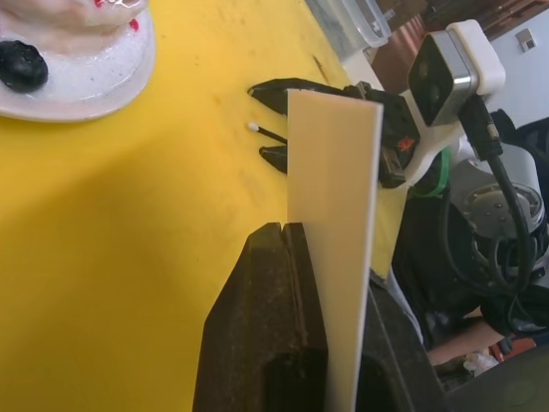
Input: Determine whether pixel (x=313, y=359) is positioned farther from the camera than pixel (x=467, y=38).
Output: No.
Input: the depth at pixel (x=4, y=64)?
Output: 9.4 centimeters.
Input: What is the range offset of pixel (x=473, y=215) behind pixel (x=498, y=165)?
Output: 7.6 centimeters.
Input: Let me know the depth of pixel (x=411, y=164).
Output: 27.4 centimeters.
